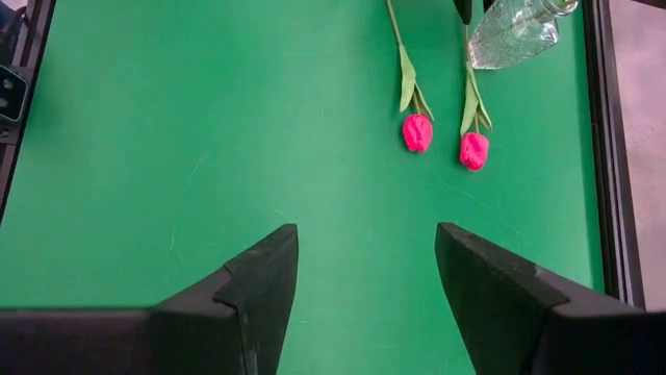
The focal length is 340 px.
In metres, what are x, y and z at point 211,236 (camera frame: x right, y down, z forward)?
(-0.127, 0.055, 0.355)

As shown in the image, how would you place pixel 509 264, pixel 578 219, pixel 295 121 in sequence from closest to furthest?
pixel 509 264 < pixel 295 121 < pixel 578 219

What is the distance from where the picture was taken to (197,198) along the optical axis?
1.178ft

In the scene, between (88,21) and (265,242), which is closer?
(265,242)

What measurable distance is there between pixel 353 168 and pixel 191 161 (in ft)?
0.60

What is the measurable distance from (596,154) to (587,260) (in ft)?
0.52

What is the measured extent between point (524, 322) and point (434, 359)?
14.81 inches

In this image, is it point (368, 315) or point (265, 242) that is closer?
point (265, 242)

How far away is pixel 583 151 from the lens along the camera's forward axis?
0.50 m

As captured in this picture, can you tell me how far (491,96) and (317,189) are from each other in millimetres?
293

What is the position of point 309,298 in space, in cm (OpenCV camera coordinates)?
(-2.4, 12.4, 36.7)

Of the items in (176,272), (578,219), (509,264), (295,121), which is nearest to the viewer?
(509,264)

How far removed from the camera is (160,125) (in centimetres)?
36.6

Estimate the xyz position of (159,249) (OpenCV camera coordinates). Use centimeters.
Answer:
(-17.5, 6.6, 34.1)

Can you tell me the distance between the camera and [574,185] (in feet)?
1.59

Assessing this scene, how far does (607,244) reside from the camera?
465 millimetres

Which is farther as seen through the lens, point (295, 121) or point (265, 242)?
point (295, 121)

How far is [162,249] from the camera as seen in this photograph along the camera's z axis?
0.34 meters

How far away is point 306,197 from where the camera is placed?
1.264 feet

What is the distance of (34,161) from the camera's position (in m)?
0.33

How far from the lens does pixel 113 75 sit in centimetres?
36.6

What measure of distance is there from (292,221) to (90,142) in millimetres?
227

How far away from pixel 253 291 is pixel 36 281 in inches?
14.48
